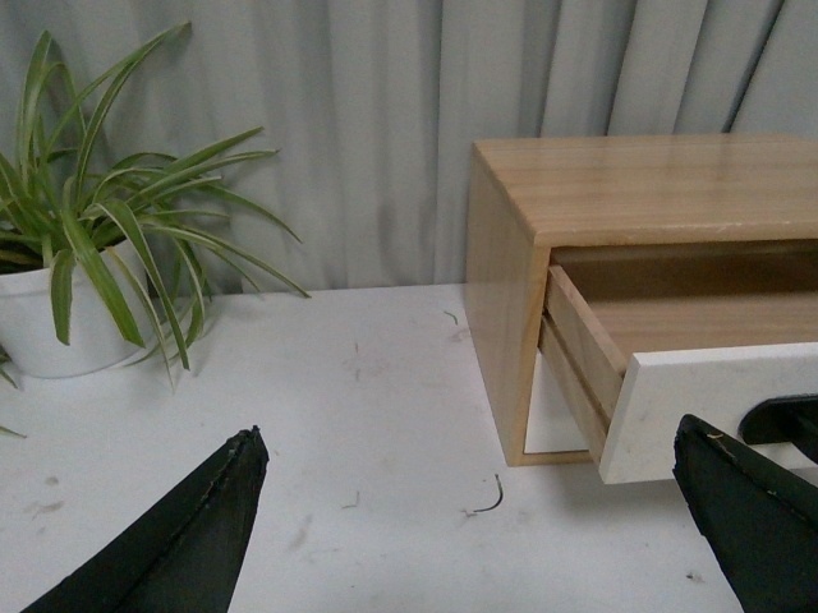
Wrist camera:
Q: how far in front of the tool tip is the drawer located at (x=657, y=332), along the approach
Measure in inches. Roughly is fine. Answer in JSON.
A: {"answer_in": 9}
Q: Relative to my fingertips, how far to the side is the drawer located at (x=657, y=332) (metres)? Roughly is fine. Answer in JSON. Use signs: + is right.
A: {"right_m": 0.16}
